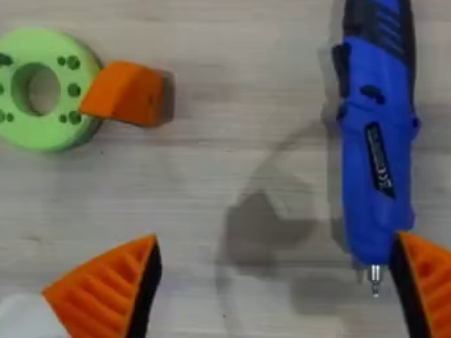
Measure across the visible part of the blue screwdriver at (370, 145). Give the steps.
Actual span ~ 4.5 cm
Edge pixels: (341, 146), (410, 144)
Span in pixels = sqrt((410 - 341)**2 + (146 - 144)**2) = 69 px
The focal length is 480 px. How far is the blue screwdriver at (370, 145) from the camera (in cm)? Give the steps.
Depth = focal length * actual span / span in pixels = 480 * 4.5 / 69 = 31.3 cm
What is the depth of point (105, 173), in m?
0.37
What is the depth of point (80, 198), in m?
0.38
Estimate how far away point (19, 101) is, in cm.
35.5
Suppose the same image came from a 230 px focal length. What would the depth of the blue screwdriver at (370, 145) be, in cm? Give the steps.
Depth = focal length * actual span / span in pixels = 230 * 4.5 / 69 = 15.0 cm
